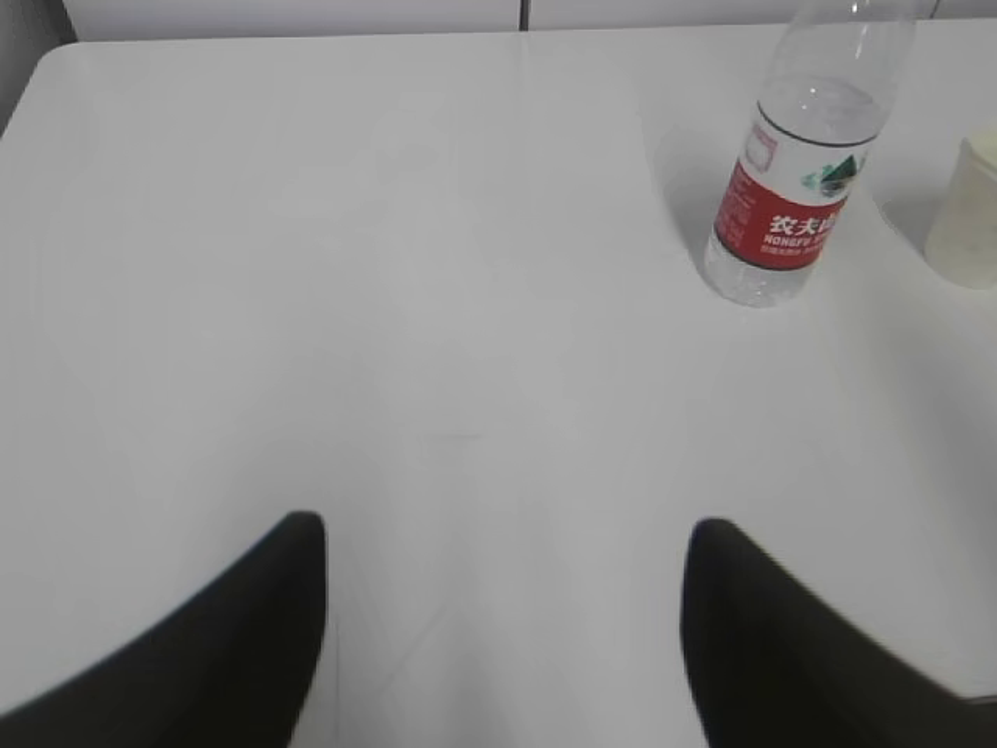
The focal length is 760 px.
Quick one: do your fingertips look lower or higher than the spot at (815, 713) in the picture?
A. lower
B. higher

B

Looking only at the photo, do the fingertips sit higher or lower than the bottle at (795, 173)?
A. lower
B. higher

A

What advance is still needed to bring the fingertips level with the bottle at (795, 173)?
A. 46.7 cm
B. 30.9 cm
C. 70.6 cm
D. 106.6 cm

B

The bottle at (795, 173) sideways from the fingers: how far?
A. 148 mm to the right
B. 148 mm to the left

A

